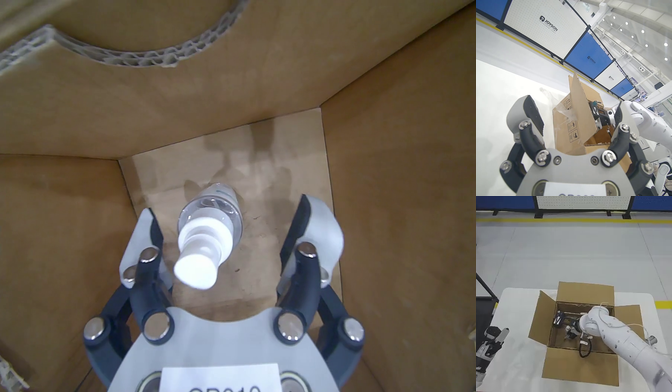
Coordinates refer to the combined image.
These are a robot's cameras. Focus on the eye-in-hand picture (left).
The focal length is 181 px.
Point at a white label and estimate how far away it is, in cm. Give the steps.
Position in the image: (221, 379)
Opposite edges: (161, 377), (279, 377)
Size in the image = 279 - 161 = 118 px
Actual size: about 3.2 cm
Depth = focal length * actual size / size in the image = 181 * 3.2 / 118 = 4.9 cm
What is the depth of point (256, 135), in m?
0.19
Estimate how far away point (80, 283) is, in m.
0.12
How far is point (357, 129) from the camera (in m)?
0.13
